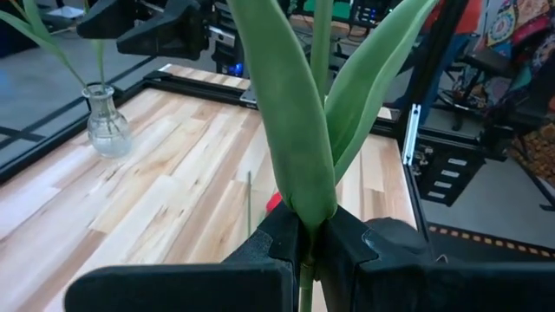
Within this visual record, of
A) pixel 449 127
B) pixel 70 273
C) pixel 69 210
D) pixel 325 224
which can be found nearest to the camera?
pixel 325 224

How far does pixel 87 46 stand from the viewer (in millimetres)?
3159

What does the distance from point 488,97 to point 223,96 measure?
323.6cm

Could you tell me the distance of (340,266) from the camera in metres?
0.067

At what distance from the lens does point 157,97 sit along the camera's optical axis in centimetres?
77.7

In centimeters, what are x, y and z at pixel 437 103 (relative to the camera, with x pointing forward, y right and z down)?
(317.8, 179.1, -62.9)

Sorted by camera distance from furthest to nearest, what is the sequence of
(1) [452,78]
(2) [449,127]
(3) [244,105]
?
(1) [452,78]
(2) [449,127]
(3) [244,105]

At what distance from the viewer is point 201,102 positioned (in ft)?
2.569

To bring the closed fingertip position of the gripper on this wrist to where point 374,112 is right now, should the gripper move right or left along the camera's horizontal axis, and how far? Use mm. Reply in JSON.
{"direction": "right", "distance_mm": 25}

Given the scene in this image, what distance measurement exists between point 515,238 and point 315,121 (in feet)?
7.292

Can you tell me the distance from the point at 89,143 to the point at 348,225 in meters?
0.664

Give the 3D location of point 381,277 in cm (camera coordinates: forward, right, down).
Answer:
(4.6, 1.7, 2.0)

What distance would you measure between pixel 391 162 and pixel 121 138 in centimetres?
59.7

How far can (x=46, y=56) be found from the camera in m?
2.836

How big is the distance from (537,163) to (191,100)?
8.868ft

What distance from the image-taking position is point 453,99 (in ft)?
10.348

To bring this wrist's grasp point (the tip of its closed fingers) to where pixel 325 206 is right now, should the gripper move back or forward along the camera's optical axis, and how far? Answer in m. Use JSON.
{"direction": "back", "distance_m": 0.022}

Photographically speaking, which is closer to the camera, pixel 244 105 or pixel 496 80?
pixel 244 105

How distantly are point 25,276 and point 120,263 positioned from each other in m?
0.111

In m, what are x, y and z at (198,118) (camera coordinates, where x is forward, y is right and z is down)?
(0.720, -0.211, -0.104)

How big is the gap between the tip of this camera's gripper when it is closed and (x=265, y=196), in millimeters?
428

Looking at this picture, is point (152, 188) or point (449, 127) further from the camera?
point (449, 127)

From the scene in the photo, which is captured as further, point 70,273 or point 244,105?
point 244,105

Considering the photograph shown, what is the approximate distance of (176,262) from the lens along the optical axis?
1.331 feet

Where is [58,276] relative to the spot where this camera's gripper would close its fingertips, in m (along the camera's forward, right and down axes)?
(0.260, -0.305, 0.137)

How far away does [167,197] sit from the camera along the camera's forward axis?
1.640 feet

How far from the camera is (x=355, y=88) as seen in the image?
104mm
